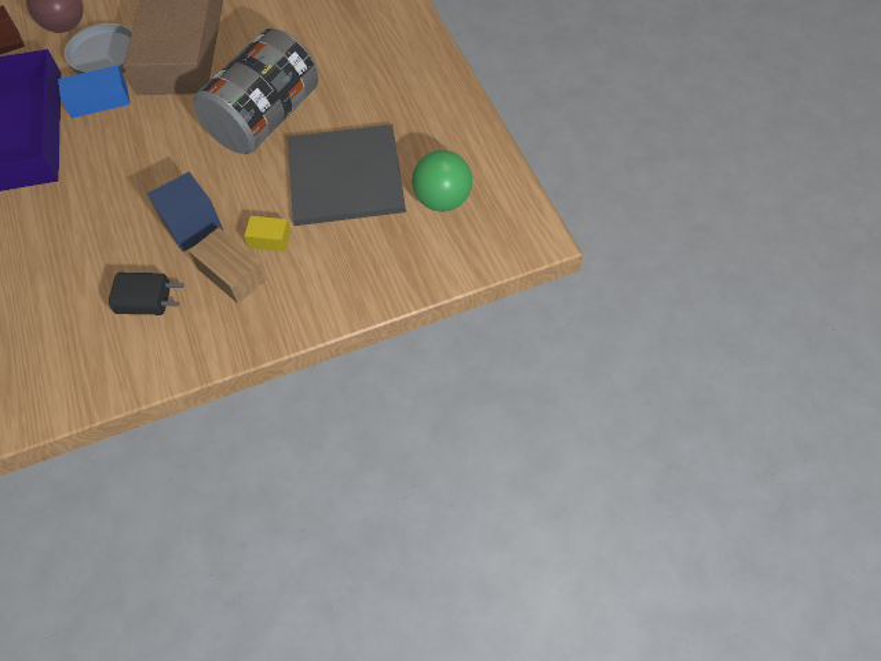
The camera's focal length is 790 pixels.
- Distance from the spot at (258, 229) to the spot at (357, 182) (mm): 107
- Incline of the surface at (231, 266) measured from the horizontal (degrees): 0
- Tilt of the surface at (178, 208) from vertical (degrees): 89
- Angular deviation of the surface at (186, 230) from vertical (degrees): 0
